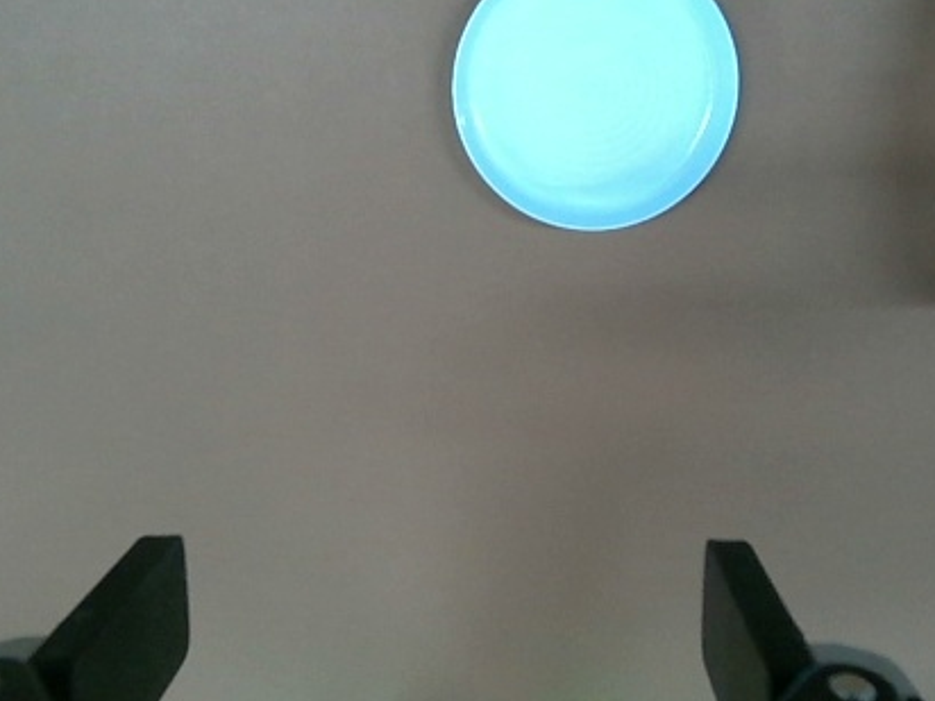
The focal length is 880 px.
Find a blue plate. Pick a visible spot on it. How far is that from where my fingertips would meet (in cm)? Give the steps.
Where the fingertips would meet: pixel (444, 589), depth: about 16.4 cm
Blue plate: pixel (595, 75), depth: about 58.4 cm
Ahead = object depth - fingertip depth = 58.4 - 16.4 = 42.0 cm
Right of the fingertips: about 7.4 cm
Down from the fingertips: about -18.3 cm
Straight-line distance = sqrt(ahead^2 + right^2 + down^2) = sqrt(42.0^2 + 7.4^2 + (-18.3)^2) = 46.4 cm
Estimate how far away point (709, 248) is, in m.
0.614
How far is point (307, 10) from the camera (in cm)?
57.8
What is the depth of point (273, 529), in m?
0.660
